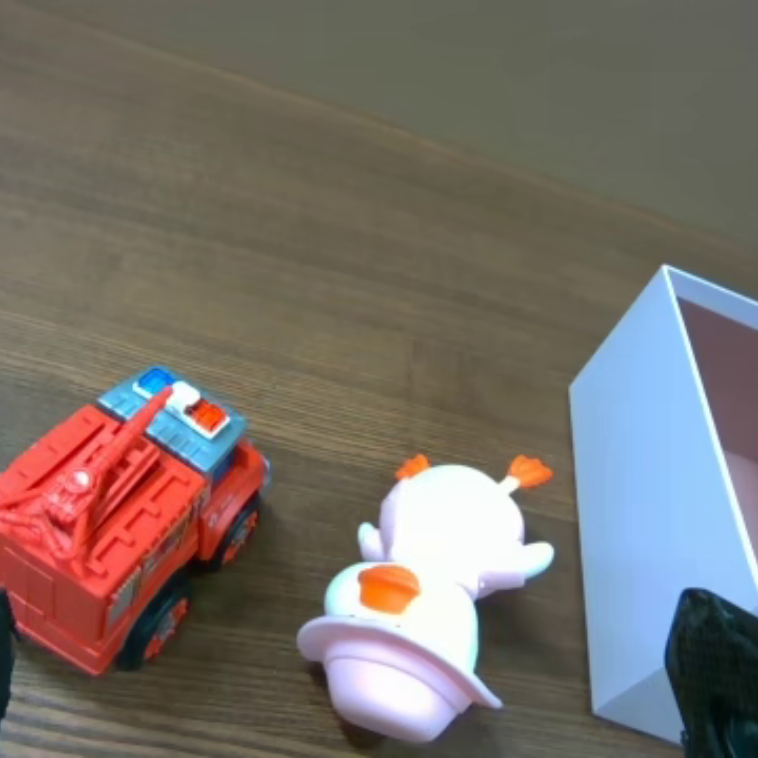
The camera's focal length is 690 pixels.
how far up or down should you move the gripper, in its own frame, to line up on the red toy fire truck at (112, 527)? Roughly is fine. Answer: down 39 mm
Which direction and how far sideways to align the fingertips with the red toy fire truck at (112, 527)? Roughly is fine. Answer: left 59 mm
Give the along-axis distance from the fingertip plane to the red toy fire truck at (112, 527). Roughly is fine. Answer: 70 mm
